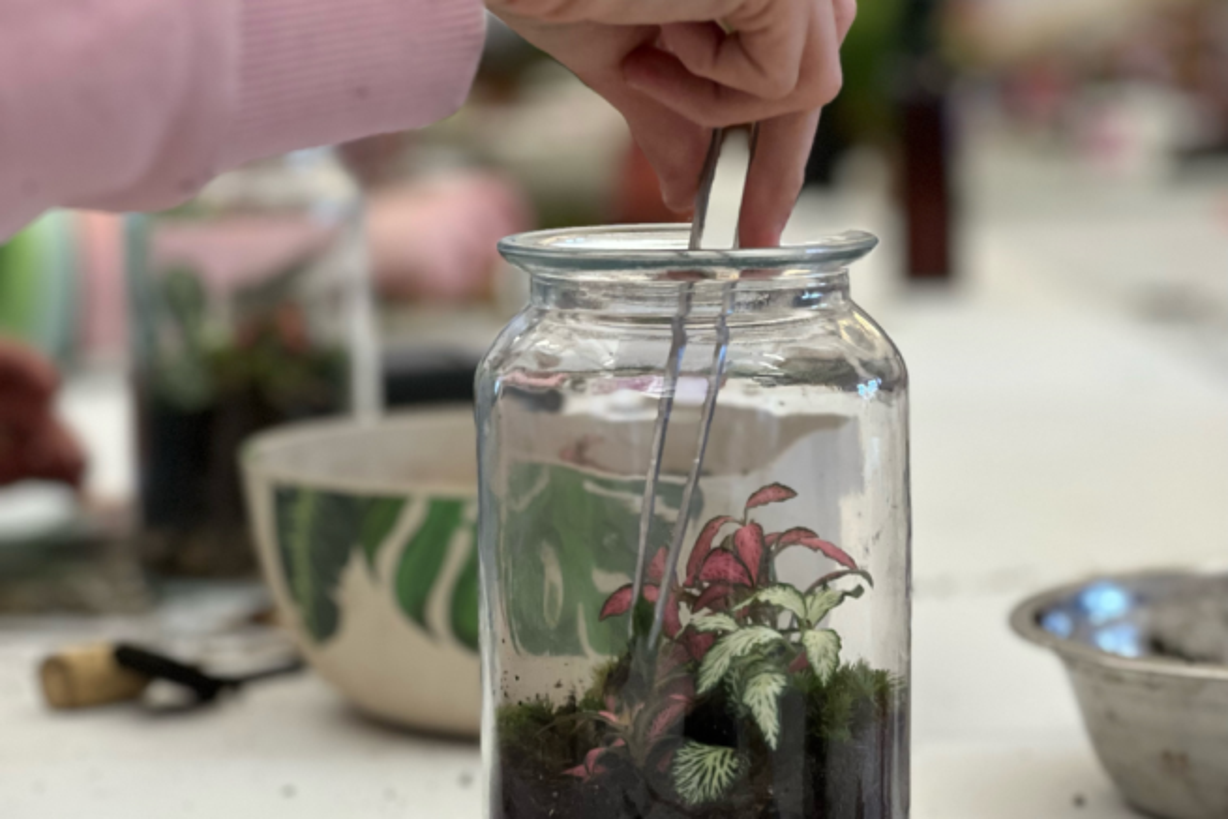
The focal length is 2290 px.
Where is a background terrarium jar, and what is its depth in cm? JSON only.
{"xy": [242, 342], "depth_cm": 108.5}
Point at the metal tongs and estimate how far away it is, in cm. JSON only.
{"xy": [672, 392], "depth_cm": 69.4}
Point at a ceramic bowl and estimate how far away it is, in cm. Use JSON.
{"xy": [377, 557], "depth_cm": 86.0}
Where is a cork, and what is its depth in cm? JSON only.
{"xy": [89, 679], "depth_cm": 92.3}
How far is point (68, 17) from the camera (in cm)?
63.8
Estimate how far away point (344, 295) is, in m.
1.13
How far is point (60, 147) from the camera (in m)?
0.65
